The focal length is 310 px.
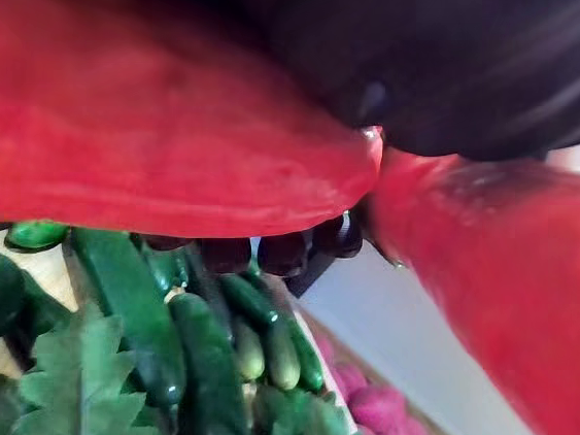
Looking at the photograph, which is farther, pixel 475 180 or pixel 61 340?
pixel 61 340

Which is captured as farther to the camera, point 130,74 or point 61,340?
point 61,340

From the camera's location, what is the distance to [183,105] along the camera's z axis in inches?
2.52

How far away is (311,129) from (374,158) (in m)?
0.016

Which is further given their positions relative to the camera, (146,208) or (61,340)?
(61,340)

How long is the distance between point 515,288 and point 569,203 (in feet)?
0.064

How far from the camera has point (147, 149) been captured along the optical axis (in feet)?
0.213

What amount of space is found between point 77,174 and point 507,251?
3.46 inches

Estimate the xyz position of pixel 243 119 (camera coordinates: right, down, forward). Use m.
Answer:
(-0.010, -0.021, 0.068)

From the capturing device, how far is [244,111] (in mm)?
68

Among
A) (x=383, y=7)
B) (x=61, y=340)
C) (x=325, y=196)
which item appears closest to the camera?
(x=383, y=7)

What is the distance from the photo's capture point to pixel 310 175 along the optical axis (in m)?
0.074

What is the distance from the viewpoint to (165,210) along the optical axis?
7.2 centimetres

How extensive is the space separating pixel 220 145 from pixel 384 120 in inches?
1.42

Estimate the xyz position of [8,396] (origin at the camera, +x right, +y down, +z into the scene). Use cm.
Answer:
(-10.5, 6.7, 11.3)

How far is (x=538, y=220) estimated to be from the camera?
62mm

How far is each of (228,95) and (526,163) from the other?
0.064 meters

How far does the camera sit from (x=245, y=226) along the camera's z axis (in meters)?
0.082

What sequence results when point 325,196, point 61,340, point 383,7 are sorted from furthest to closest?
point 61,340 → point 325,196 → point 383,7

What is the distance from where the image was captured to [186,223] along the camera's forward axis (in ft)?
0.253

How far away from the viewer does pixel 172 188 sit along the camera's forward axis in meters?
0.070

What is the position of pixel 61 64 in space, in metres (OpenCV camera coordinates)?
(-0.040, -0.026, 0.056)

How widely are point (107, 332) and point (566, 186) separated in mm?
146
